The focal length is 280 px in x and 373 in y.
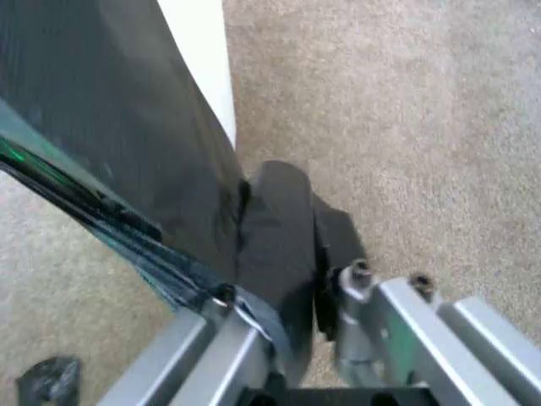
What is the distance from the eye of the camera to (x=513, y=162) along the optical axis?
1.059 ft

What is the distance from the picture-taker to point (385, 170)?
0.327m

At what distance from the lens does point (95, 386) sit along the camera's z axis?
268mm

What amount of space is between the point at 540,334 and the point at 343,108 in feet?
0.877

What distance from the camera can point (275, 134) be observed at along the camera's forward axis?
13.88 inches

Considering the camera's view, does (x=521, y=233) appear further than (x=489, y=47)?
No

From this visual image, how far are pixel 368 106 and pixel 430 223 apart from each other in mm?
134

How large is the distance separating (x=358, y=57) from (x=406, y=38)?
7.6cm

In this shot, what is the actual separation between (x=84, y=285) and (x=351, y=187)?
0.316 m

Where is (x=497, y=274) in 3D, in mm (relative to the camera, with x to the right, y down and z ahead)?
(240, 54, 283)

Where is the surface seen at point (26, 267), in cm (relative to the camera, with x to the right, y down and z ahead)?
(-28.1, 5.4, 31.9)

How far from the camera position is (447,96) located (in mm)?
357

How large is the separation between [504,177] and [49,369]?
1.707 ft

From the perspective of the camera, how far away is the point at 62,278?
311mm

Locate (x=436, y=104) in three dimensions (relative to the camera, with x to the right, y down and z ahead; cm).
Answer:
(22.0, -9.8, 35.4)

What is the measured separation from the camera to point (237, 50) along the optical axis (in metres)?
0.405

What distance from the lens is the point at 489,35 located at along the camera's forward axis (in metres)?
0.389

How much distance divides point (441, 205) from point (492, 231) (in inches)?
2.15

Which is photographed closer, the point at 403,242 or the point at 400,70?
the point at 403,242

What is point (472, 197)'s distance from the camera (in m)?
0.311
